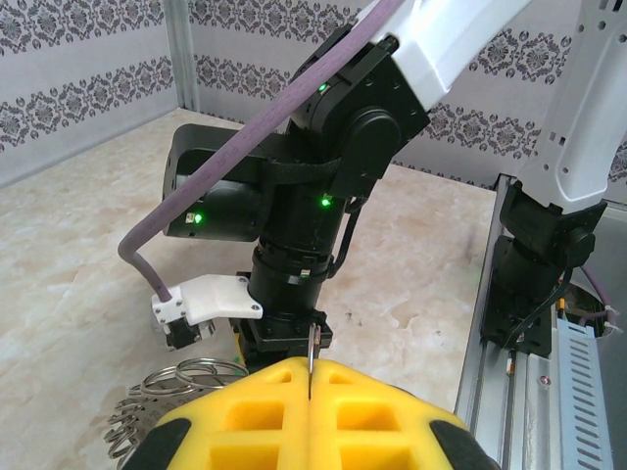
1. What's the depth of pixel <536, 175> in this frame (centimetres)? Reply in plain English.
The depth of pixel <536, 175> is 37.4 centimeters.
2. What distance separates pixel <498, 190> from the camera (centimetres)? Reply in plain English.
The distance between the lens and pixel <498, 190> is 67.9 centimeters.
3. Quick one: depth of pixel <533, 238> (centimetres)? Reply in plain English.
Pixel <533, 238> sits 39.8 centimeters from the camera.
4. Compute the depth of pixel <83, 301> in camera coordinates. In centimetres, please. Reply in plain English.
Pixel <83, 301> sits 43.2 centimeters from the camera.
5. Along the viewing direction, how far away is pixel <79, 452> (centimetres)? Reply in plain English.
In camera coordinates, pixel <79, 452> has a depth of 30.9 centimeters.
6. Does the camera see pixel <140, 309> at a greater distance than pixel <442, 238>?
No.
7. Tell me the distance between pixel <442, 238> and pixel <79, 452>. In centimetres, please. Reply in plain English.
The actual distance between pixel <442, 238> and pixel <79, 452> is close to 48.6 centimeters.
